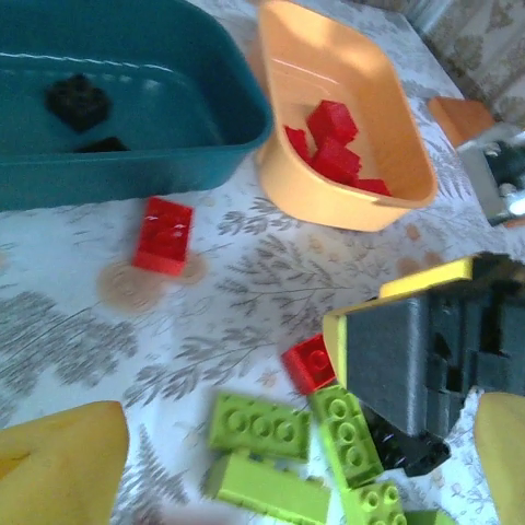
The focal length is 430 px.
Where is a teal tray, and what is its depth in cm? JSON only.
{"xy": [190, 108], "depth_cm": 38.0}
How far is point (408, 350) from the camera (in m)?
0.168
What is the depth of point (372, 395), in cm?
18.3
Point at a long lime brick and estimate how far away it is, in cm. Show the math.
Position in the image: (270, 429)
Opposite edges: (257, 453), (265, 400)
Size in pixels = √((265 - 257)² + (453 - 400)²) = 54 px
Physical size ≈ 3.2 cm
Depth = focal length × physical size / size in pixels = 430 × 3.2 / 54 = 25.5 cm
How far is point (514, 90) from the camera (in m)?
0.684
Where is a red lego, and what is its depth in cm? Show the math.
Position in the image: (163, 241)
Opposite edges: (156, 271), (174, 202)
Size in pixels = √((174 - 156)² + (271 - 202)²) = 71 px
Physical size ≈ 5.0 cm
Depth = focal length × physical size / size in pixels = 430 × 5.0 / 71 = 30.3 cm
